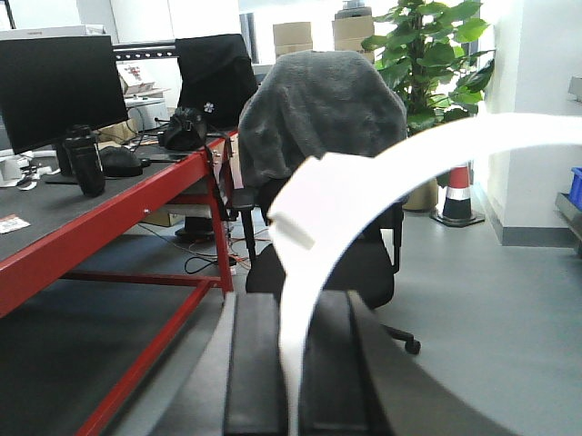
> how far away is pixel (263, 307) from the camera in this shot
~0.10 m
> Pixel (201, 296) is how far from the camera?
~1.98 m
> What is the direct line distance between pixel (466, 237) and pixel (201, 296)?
~1.47 m
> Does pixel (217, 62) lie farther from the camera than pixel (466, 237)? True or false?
false
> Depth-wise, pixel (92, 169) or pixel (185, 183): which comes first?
pixel (92, 169)
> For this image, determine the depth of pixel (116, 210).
~1.28 m
